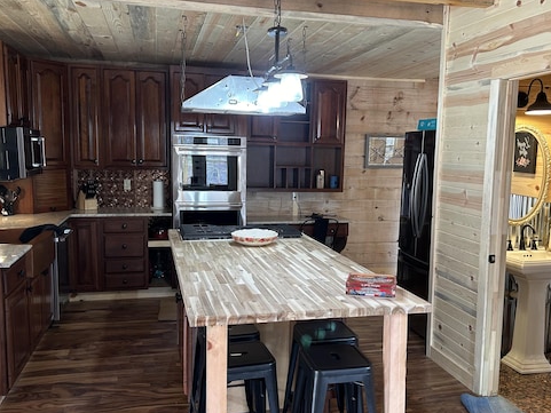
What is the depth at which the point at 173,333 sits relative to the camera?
4.20 metres

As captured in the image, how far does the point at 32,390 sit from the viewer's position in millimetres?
3195

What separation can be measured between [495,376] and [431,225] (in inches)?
45.4

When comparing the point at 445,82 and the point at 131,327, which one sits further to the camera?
the point at 131,327

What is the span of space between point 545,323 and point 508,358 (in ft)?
1.37

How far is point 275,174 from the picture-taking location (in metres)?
5.67

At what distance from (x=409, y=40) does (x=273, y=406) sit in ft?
9.89

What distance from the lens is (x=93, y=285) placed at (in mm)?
5030

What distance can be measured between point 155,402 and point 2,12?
2733mm

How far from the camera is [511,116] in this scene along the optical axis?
2941 mm

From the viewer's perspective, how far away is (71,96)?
503 centimetres

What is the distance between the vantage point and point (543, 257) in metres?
3.44

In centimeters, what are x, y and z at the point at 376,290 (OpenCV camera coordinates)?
(43, 35, 219)

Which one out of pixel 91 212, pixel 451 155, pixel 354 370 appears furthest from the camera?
pixel 91 212

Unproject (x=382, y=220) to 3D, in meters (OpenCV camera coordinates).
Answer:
(1.27, 0.16, 6.18)

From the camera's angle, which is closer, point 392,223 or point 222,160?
point 222,160

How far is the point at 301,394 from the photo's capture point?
240cm

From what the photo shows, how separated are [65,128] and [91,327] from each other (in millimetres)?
1939

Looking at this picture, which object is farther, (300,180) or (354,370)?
(300,180)

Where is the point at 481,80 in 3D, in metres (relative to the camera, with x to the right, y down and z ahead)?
(1.23, -0.75, 3.09)

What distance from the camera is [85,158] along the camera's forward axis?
5143 millimetres

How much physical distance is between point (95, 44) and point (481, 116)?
3.23 m

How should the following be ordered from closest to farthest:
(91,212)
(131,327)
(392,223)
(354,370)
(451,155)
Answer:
(354,370)
(451,155)
(131,327)
(91,212)
(392,223)
